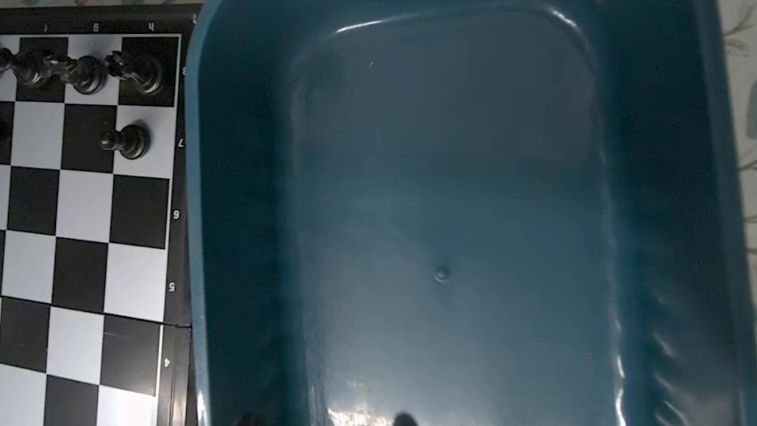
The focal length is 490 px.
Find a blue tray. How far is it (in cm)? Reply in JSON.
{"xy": [467, 234], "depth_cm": 20.9}
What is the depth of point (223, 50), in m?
0.187
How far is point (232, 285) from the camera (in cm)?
18.8
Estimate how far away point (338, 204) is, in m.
0.224
